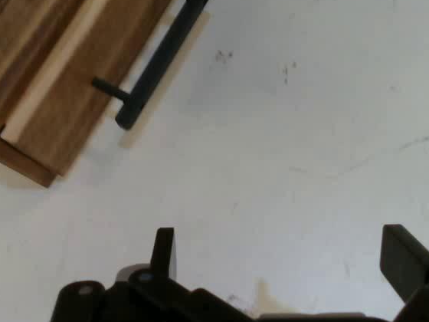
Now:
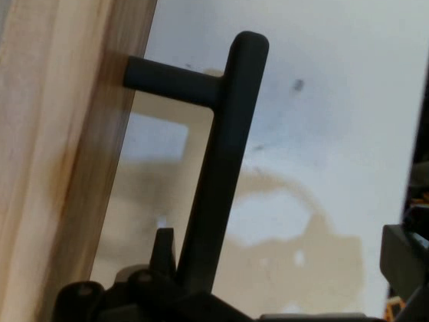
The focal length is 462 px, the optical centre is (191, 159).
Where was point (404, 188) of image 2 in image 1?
out of view
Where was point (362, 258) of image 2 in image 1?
out of view
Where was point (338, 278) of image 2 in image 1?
out of view
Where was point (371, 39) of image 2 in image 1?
out of view
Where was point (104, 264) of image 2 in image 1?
[325, 176]
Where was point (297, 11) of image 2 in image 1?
out of view
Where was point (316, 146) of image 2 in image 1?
out of view
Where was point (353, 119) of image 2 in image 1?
out of view
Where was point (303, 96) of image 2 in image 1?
out of view
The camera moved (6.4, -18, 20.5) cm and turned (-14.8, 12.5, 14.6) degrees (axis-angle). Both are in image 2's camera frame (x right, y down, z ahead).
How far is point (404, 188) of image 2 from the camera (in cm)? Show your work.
In image 1: out of view, so can't triangulate
Depth ≈ 26.5 cm
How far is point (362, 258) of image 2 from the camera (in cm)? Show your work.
In image 1: out of view, so can't triangulate
Depth ≈ 26.2 cm
